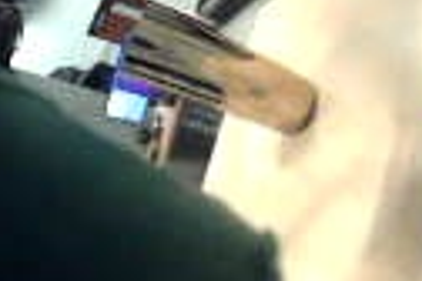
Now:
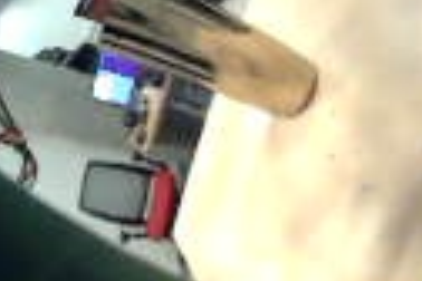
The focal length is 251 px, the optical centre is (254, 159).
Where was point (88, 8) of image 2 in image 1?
[101, 28]
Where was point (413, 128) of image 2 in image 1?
[411, 142]
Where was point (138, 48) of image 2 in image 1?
[153, 74]
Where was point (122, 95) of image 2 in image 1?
[135, 112]
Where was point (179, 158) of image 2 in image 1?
[192, 173]
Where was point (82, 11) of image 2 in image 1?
[94, 31]
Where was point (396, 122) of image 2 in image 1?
[395, 137]
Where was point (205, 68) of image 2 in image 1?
[215, 92]
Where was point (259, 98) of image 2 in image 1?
[264, 117]
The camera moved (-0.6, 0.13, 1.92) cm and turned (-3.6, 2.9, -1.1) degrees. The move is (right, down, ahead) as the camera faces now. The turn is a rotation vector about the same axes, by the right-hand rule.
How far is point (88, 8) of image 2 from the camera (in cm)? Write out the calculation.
In image 1: (101, 28)
Lens distortion: too large to triangulate
Estimated depth ≈ 256.4 cm
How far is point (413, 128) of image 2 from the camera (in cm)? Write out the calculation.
In image 1: (411, 142)
Lens distortion: too large to triangulate
Estimated depth ≈ 22.3 cm
